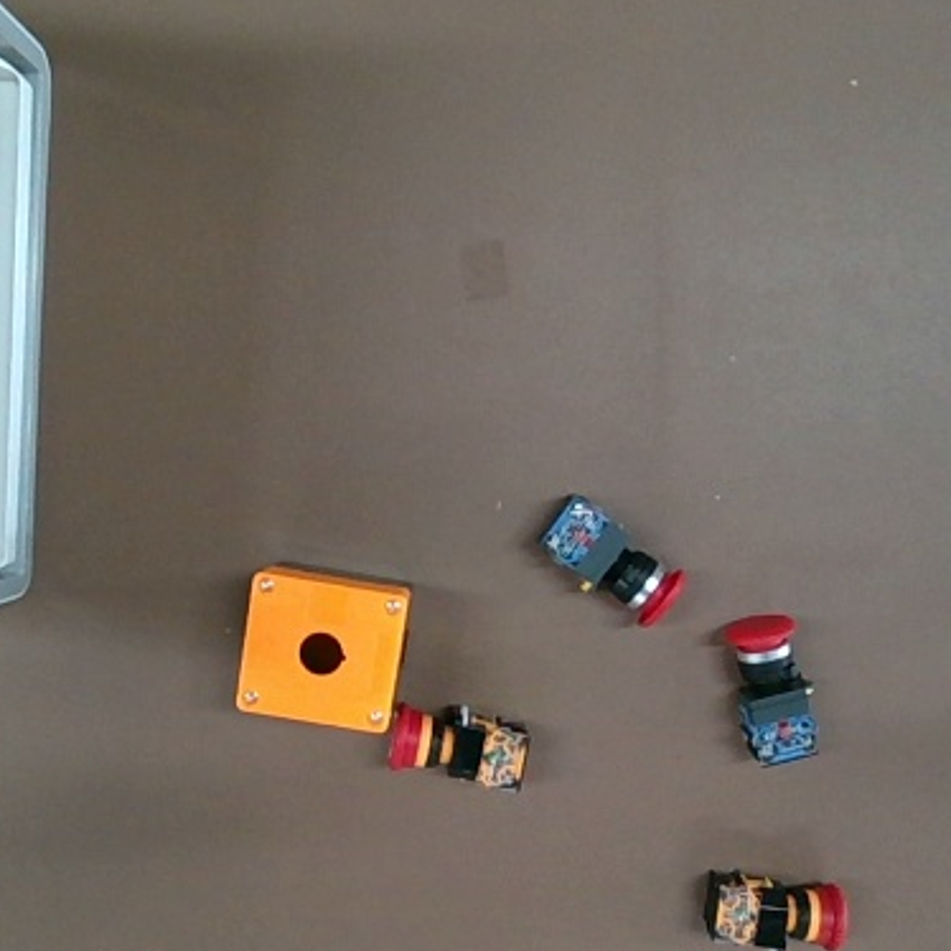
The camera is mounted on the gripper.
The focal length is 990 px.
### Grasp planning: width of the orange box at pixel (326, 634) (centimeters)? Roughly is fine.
8 centimeters

